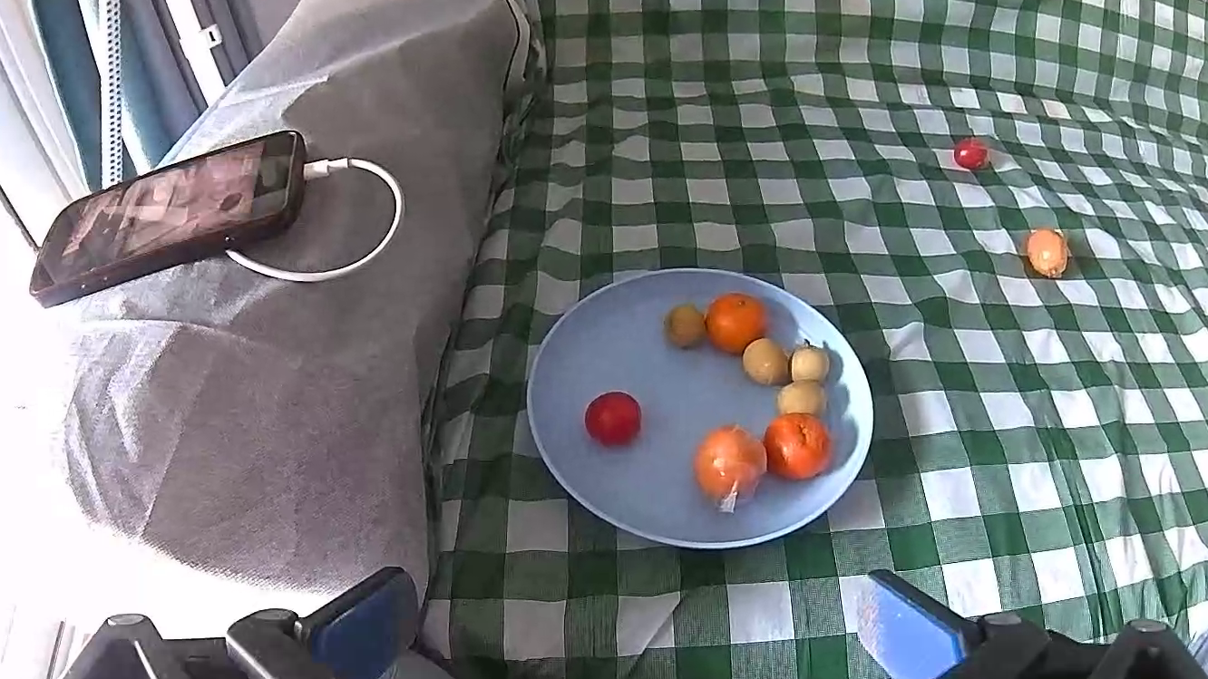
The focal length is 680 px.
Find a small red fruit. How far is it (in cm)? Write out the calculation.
Location: (612, 418)
Edges: (584, 419), (640, 419)
Apparent span = 640 - 584 = 56 px
True span: about 3.1 cm
Distance = focal length * true span / apparent span = 680 * 3.1 / 56 = 37.6 cm
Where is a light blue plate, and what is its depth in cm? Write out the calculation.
Location: (607, 344)
Edges: (529, 374), (870, 442)
Apparent span = sqrt((870 - 529)^2 + (442 - 374)^2) = 348 px
True span: about 19.6 cm
Distance = focal length * true span / apparent span = 680 * 19.6 / 348 = 38.3 cm
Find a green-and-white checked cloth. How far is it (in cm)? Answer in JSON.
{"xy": [778, 9], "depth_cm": 60.1}
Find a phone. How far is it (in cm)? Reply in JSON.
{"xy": [179, 214], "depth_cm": 25.8}
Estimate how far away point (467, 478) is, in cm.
36.3
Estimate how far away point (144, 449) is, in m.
0.205
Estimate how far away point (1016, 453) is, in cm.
37.4
